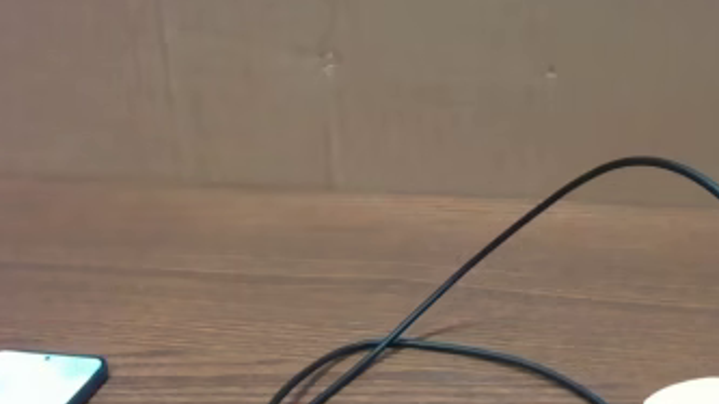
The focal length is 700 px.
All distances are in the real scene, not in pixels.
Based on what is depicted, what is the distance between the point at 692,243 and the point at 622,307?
12.2 cm

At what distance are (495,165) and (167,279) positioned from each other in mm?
289

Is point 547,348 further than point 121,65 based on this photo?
No

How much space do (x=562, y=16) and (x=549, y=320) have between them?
259 mm

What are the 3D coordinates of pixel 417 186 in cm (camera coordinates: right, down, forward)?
(5.5, -1.4, 64.4)

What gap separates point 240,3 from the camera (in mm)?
617

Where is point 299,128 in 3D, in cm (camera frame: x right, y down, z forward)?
(-5.2, -6.6, 64.8)

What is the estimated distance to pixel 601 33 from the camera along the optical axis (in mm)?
555

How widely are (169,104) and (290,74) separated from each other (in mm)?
121

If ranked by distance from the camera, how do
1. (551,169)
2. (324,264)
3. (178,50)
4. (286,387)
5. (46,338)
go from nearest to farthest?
1. (286,387)
2. (46,338)
3. (324,264)
4. (551,169)
5. (178,50)

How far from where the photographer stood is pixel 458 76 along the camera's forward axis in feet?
1.958

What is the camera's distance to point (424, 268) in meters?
0.516

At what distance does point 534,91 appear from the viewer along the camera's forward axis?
58.6 centimetres

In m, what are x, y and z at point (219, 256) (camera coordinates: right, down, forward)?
(-0.105, 0.042, 0.553)

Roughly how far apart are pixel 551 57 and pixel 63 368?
1.380 ft

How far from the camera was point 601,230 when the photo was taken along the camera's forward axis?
555 millimetres

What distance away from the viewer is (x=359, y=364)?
1.344 feet

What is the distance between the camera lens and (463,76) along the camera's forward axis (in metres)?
0.596

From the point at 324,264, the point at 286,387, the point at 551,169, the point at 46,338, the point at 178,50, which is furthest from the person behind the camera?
the point at 178,50

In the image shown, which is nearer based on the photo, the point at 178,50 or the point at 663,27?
the point at 663,27

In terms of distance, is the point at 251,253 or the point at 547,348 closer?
the point at 547,348

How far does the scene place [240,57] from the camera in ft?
2.087

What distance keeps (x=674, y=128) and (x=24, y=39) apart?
583 millimetres
